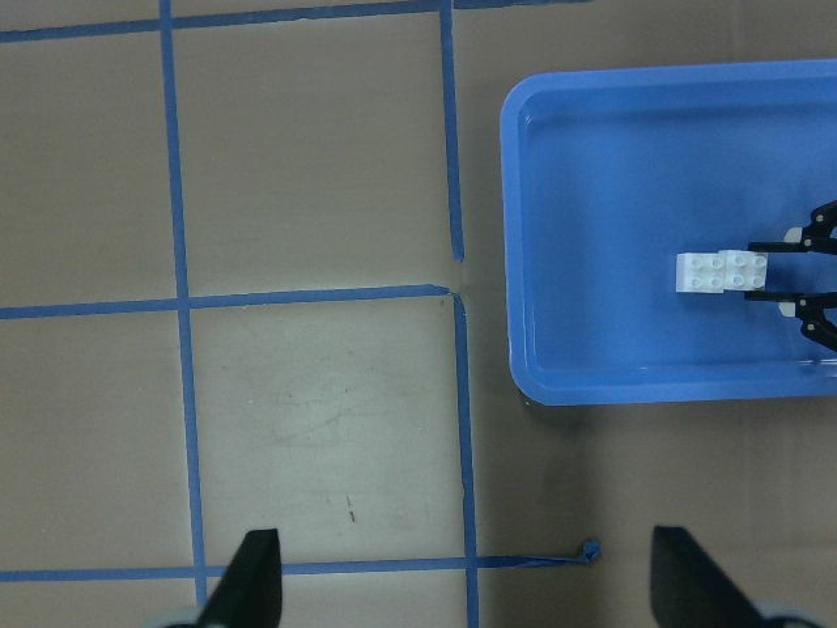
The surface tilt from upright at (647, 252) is 90 degrees.
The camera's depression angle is 87 degrees.
